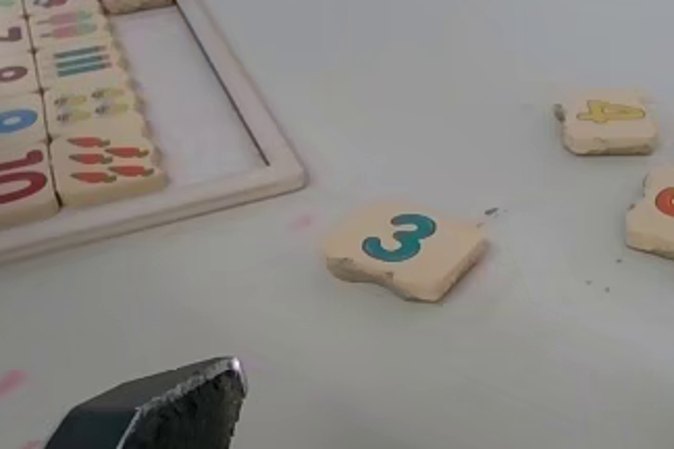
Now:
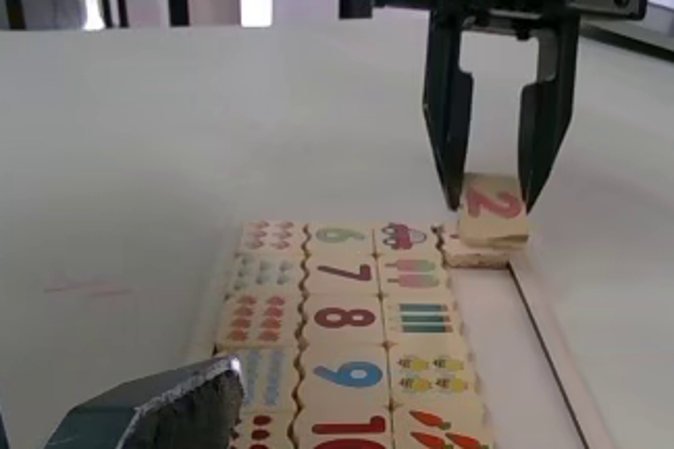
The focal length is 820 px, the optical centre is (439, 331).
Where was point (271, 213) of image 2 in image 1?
out of view
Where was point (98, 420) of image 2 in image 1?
on the gripper
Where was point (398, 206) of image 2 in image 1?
out of view
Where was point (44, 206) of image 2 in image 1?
out of view
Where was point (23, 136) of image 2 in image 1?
out of view
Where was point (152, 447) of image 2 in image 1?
on the gripper
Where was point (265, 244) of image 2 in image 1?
out of view
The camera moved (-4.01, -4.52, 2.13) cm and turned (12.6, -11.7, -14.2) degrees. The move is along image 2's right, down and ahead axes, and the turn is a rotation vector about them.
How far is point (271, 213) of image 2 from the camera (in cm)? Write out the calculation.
Same point in image 1: out of view, so can't triangulate
Depth: about 38.8 cm
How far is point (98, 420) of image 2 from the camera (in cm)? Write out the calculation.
Same point in image 1: it moves with the camera, so can't triangulate
Depth: about 7.4 cm
